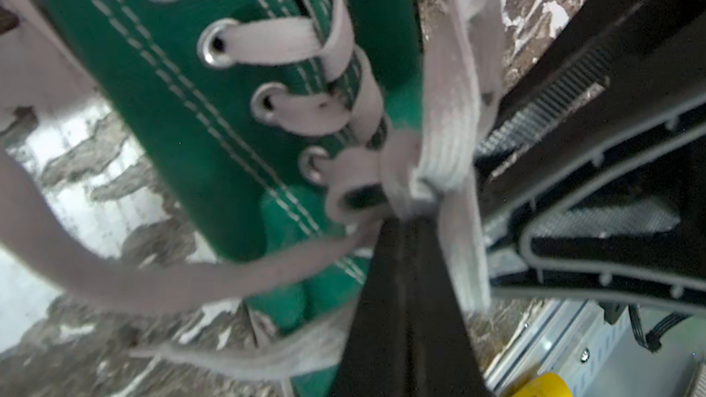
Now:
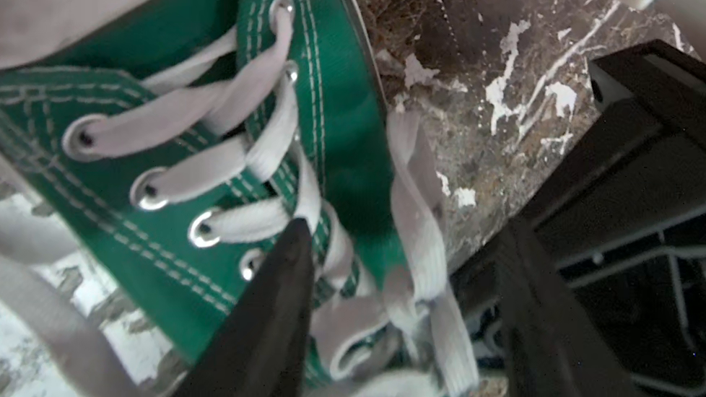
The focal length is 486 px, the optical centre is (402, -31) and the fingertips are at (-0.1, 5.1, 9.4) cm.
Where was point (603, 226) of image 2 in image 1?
[687, 77]
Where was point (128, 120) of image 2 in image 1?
out of view
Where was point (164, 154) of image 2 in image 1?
out of view
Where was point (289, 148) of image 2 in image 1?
out of view
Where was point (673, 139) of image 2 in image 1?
out of view
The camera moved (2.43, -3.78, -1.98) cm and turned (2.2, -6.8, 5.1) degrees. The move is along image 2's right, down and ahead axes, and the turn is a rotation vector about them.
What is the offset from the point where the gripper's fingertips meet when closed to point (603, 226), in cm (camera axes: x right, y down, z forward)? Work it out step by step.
Match in image 1: (687, 77)
Lens distortion: small
Without the rotation = (687, 77) rotated by (-2.2, 6.8, -5.1) degrees = (784, 76)
Parallax in x = 784 − 603 = 181 px
Pixels from centre = 784 − 402 = 382 px
Depth = (focal length × move right − pixels from centre × move ahead) / parallax = (486 × 2.43 − 382 × (-1.98)) / 181 = (1180.98 − (-756.36)) / 181 = 1937.34 / 181 = 10.7 cm
Right of the camera ≈ 4.5 cm
Down from the camera ≈ 5.3 cm
From the fingertips = (right, down, depth) − fingertips = (4.5, 5.3, 10.7) − (-0.1, 5.1, 9.4) = (4.6, 0.2, 1.3) cm
Would the fingertips close on that exact spot? maybe
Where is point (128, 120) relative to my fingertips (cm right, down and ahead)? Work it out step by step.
Match in image 1: out of view, so can't triangulate
Depth by eye ≈ 9.6 cm
Right of the camera ≈ -5.4 cm
Down from the camera ≈ 2.8 cm
From the fingertips = (right, down, depth) − fingertips = (-5.4, 2.8, 9.6) − (-0.1, 5.1, 9.4) = (-5.3, -2.3, 0.2) cm
Would the fingertips close on that exact spot? no
